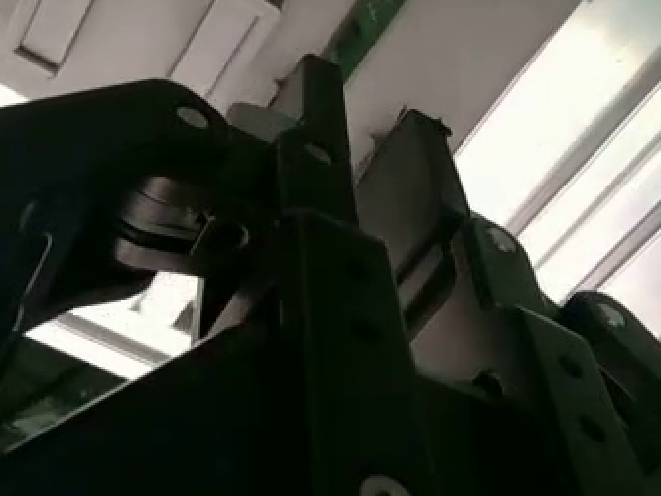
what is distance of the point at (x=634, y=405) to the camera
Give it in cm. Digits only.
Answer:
11.0
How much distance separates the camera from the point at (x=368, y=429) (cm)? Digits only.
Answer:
7.3
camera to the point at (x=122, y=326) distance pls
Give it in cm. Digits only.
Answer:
31.5
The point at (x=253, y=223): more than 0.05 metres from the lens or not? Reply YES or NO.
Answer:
YES
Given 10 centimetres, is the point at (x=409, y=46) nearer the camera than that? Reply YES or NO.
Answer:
NO
